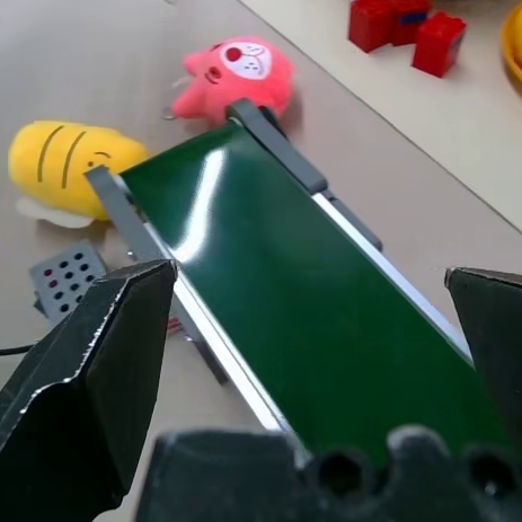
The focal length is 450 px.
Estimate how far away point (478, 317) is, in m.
0.09
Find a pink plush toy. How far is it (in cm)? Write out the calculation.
Position in the image: (239, 68)
Endpoints: (190, 85), (291, 71)
Apparent size = sqrt((291 - 190)^2 + (85 - 71)^2) = 102 px
Real size: about 7.9 cm
Depth = focal length * real size / apparent size = 450 * 7.9 / 102 = 34.9 cm
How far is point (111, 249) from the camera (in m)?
0.30
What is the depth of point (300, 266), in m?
0.22
